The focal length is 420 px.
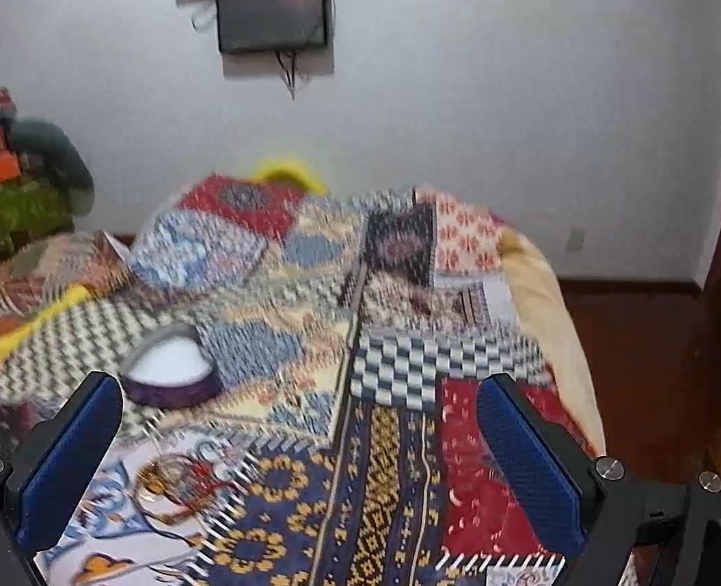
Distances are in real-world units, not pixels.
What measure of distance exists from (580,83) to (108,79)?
74.32 inches

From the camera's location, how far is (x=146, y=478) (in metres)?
0.26

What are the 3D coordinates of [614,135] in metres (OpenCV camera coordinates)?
(1.066, -0.602, 1.413)

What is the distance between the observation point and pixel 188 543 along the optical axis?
0.21 metres

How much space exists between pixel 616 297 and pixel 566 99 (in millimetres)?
944

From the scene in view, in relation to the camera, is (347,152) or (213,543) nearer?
(213,543)

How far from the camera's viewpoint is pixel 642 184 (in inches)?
59.31

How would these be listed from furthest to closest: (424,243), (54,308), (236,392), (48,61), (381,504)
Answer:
(48,61) → (424,243) → (54,308) → (236,392) → (381,504)

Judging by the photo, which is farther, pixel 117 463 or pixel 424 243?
pixel 424 243

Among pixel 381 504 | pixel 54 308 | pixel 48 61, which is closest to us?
pixel 381 504

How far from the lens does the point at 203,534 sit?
0.22 metres

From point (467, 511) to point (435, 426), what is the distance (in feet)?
0.34

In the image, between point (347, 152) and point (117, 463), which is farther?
point (347, 152)

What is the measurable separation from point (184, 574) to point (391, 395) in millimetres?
247

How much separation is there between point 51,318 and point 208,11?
1.34m

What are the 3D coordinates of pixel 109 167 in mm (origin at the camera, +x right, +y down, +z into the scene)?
(-1067, -532, 1528)

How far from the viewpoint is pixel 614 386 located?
4.232 feet

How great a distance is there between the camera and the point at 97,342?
41.5 centimetres

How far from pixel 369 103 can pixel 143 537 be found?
4.837 feet

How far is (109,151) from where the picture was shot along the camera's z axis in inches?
58.64

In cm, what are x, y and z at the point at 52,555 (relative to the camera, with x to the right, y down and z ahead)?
(-18.2, 17.4, 17.4)

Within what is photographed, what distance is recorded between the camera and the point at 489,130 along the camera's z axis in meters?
1.45

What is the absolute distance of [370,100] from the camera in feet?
4.62
